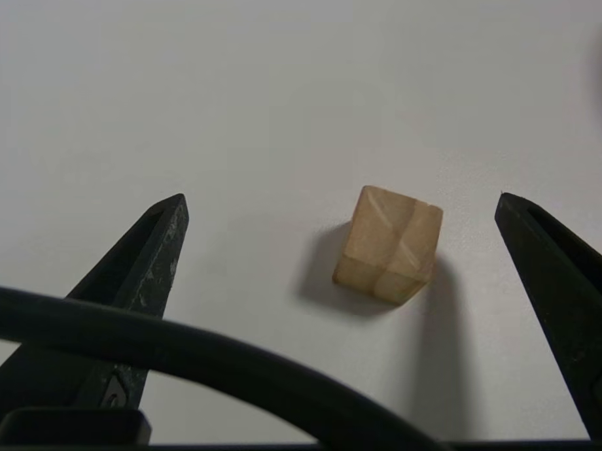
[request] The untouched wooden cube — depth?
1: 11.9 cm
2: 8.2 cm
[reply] 1
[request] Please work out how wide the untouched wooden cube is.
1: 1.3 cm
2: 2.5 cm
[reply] 2
